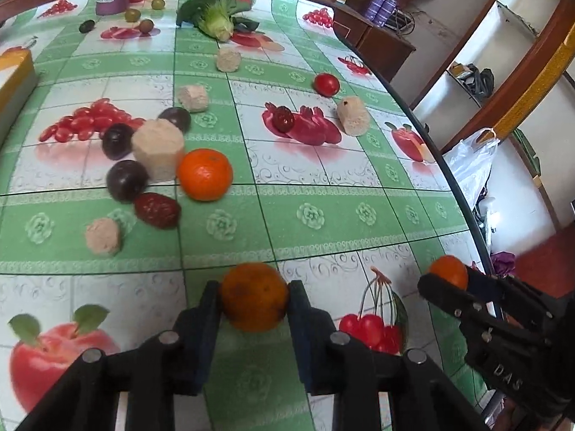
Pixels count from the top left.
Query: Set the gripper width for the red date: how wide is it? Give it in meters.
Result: 0.020m wide.
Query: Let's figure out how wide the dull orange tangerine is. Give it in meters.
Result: Approximately 0.028m.
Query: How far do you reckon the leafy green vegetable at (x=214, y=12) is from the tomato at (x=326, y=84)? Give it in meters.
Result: Somewhere around 0.185m.
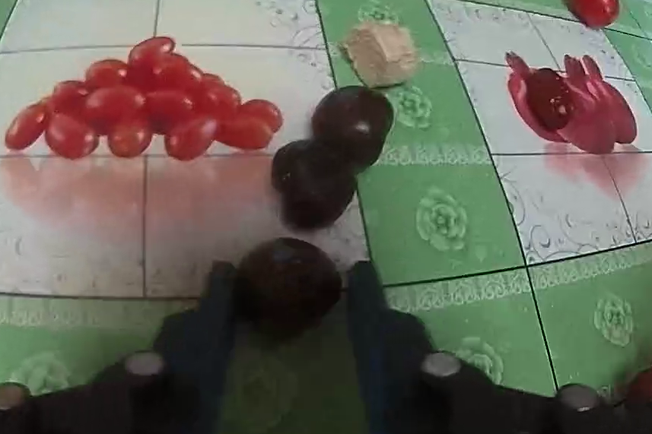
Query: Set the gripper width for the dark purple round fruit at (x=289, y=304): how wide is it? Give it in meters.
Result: 0.027m wide.
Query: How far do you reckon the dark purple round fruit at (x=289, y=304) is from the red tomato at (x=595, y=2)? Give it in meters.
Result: Somewhere around 0.250m.
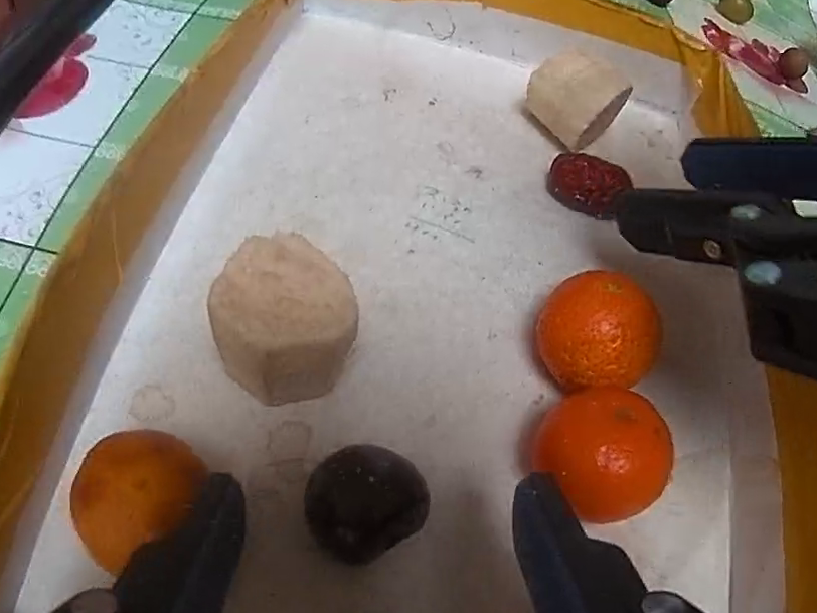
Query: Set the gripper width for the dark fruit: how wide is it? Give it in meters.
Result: 0.027m wide.
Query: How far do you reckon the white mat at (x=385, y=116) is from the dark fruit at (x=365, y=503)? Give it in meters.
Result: Somewhere around 0.147m.
